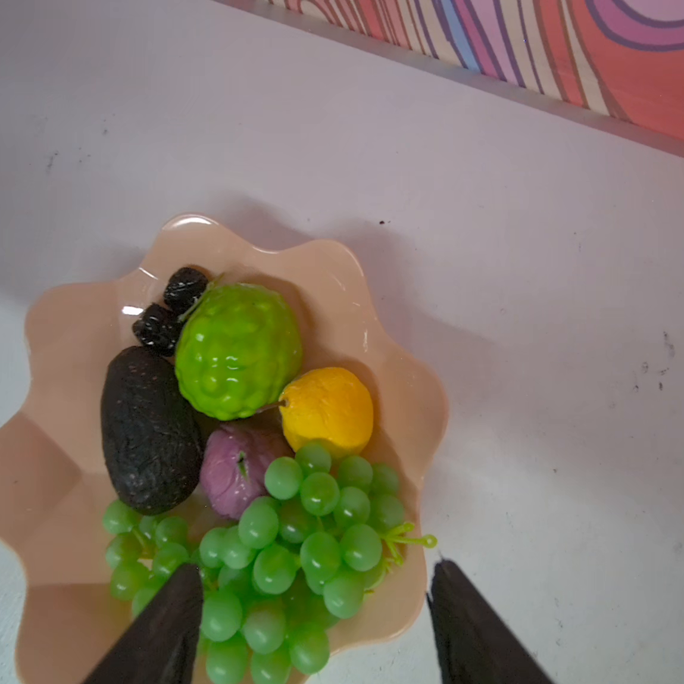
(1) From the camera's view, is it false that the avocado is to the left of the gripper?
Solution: No.
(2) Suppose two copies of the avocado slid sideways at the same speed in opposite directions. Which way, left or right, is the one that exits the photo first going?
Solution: Left.
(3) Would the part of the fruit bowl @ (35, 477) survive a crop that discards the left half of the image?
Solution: No.
